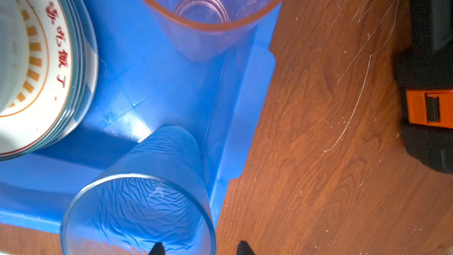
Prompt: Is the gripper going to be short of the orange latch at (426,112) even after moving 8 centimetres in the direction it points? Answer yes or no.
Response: yes

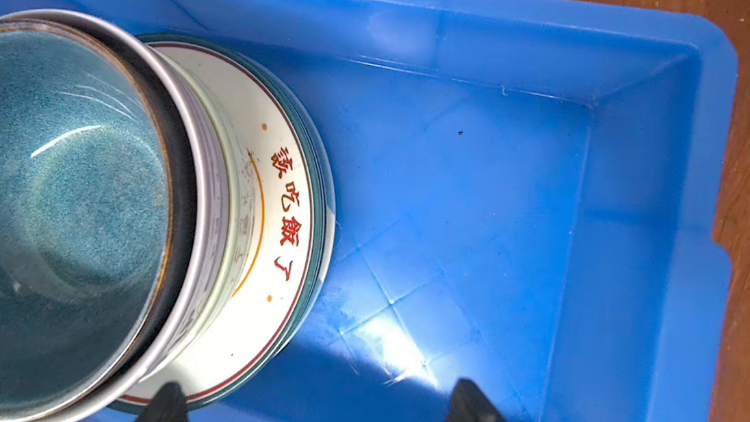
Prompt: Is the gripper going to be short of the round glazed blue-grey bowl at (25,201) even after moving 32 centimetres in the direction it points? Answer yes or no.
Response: no

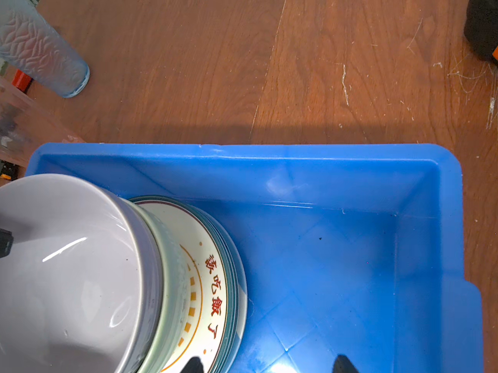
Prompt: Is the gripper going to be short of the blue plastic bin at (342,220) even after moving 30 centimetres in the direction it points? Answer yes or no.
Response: no

